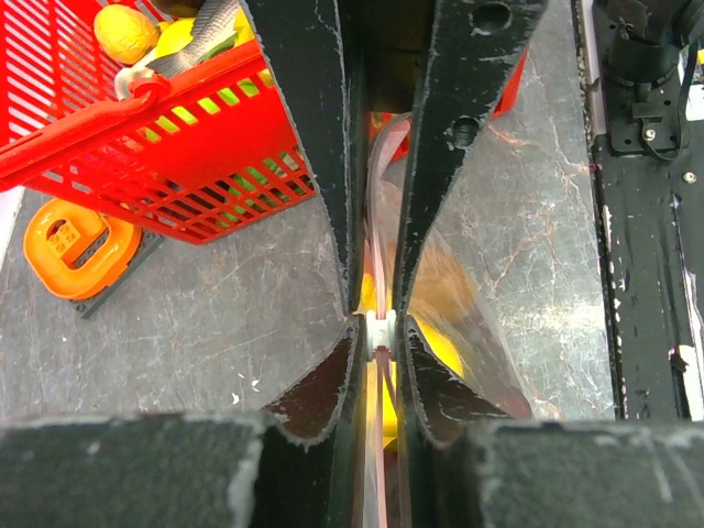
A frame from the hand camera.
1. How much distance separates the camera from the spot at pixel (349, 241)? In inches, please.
5.9 inches.
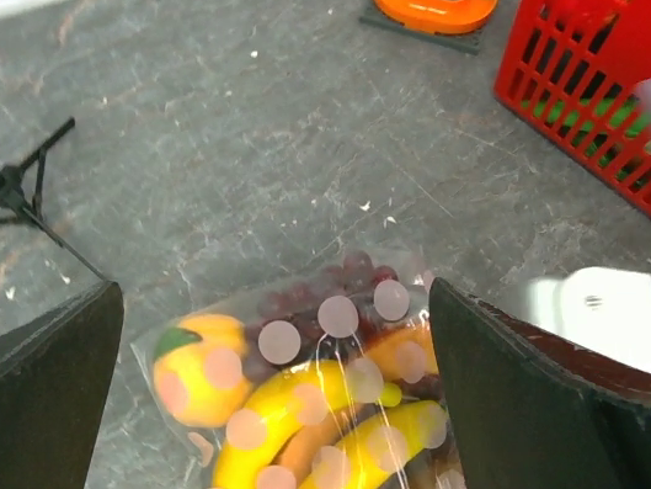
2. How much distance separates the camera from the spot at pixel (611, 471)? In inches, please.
2.9 inches.
